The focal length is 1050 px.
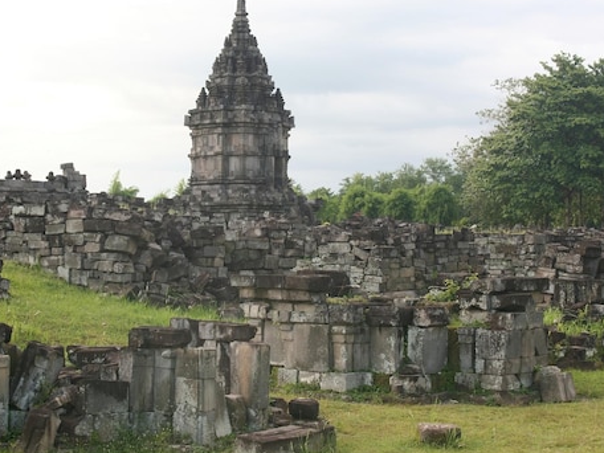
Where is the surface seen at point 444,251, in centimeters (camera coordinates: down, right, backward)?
(73, 426, -3166)

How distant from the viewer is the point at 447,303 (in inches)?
592

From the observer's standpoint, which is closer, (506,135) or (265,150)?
(265,150)

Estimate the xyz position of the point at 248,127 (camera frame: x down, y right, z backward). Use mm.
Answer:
(-4363, -2371, -46368)

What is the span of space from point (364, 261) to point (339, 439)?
1657 centimetres

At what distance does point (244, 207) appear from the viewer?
4491 centimetres

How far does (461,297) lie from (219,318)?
246 inches

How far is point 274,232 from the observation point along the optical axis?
25574 millimetres

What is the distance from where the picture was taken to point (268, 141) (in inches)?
1840

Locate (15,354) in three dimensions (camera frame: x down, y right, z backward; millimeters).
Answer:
(1247, -2796, -10183)

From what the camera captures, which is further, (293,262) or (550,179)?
(550,179)

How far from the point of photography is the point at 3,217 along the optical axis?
2327cm

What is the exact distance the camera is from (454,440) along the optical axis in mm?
10509

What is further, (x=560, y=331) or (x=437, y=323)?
(x=560, y=331)

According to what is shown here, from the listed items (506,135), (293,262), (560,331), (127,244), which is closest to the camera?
(560,331)

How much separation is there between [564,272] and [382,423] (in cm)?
1269

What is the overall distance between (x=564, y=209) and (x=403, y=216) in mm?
13498

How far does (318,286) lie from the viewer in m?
14.3

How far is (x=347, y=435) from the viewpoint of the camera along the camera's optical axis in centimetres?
1113

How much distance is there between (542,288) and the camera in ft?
50.9

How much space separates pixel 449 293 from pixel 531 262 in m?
16.1

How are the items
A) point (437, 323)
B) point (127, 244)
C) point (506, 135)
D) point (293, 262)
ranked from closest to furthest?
point (437, 323) → point (127, 244) → point (293, 262) → point (506, 135)

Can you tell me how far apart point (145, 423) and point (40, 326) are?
20.7 feet
